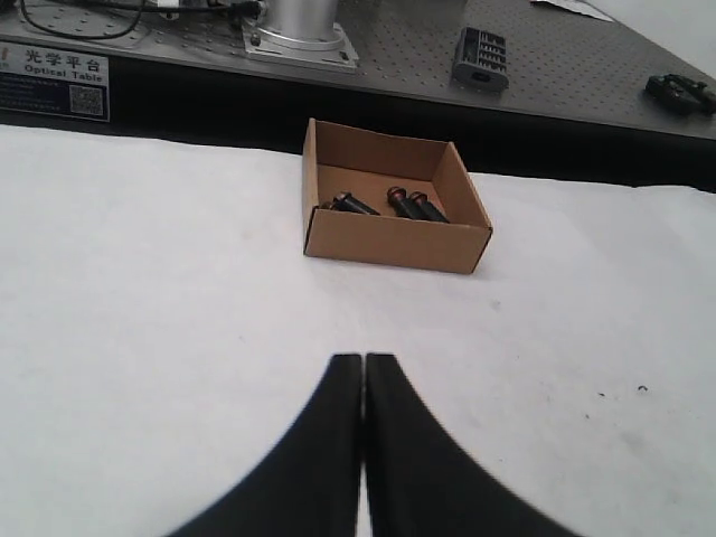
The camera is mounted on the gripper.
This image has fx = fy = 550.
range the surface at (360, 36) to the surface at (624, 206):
0.405 m
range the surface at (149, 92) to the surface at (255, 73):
0.110 m
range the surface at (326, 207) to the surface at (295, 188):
0.047 m
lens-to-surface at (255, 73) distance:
0.583 m
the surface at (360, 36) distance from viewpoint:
0.755 m
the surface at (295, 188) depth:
0.530 m
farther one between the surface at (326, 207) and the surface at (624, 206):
the surface at (624, 206)
